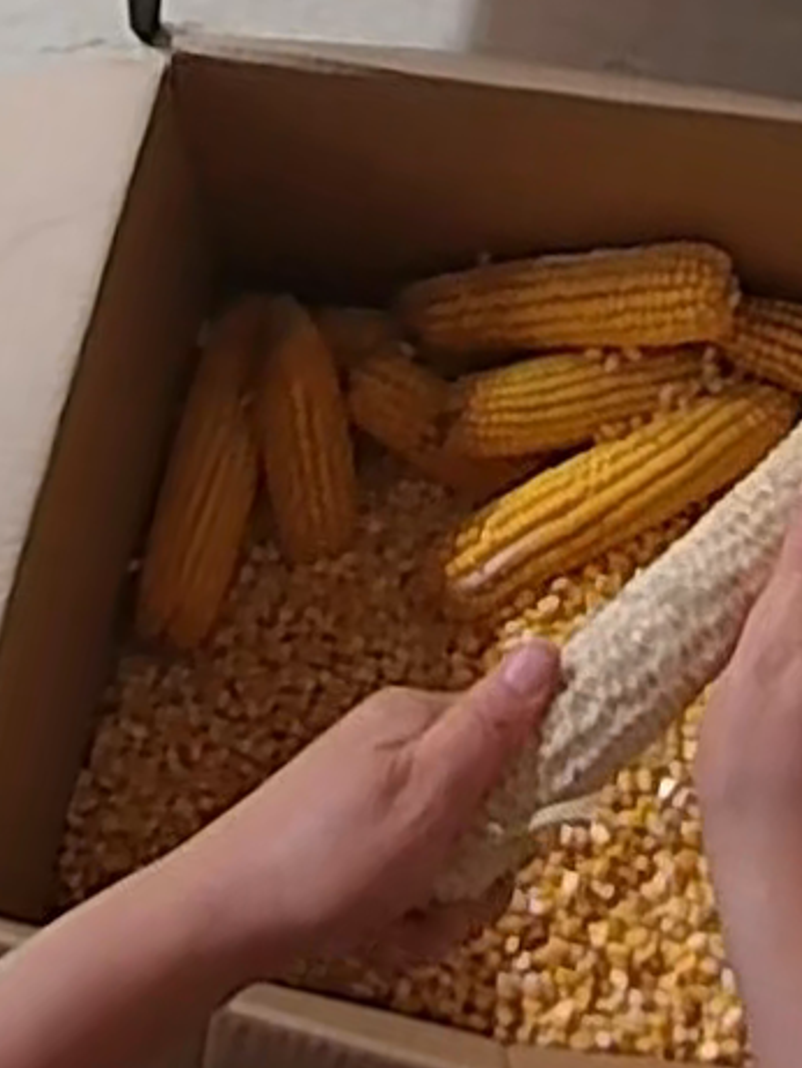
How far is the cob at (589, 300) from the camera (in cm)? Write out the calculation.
Edges: (395, 310), (741, 291)
True size ~ 18.5 cm
Size in pixels = sqrt((741 - 395)**2 + (310 - 291)**2) = 347 px
Focal length ~ 1610 px
Distance = focal length * true size / size in pixels = 1610 * 18.5 / 347 = 85.8 cm
